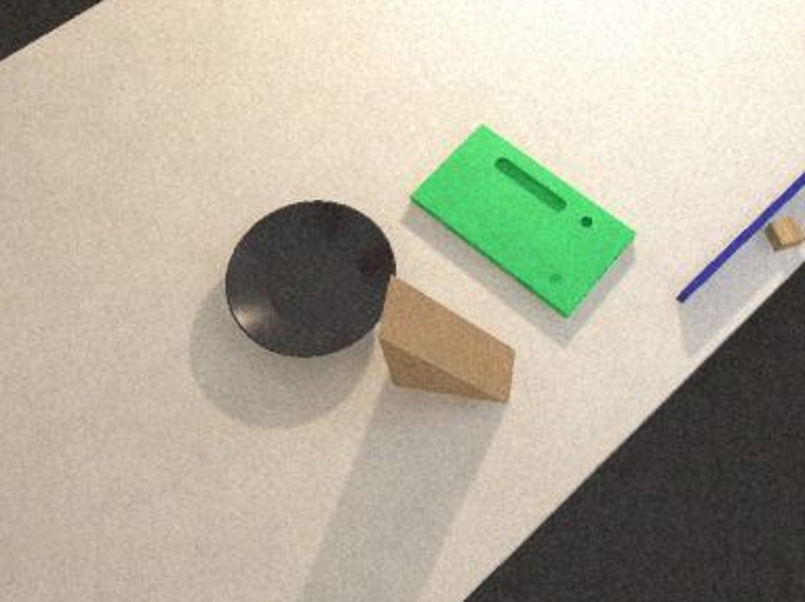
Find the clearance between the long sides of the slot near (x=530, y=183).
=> approx. 18 millimeters
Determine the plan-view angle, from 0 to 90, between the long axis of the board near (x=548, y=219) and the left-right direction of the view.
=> approx. 42 degrees
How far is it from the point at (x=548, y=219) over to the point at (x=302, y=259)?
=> approx. 265 millimeters
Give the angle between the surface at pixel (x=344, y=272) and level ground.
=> approx. 0 degrees
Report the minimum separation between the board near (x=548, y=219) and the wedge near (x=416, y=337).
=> approx. 59 millimeters
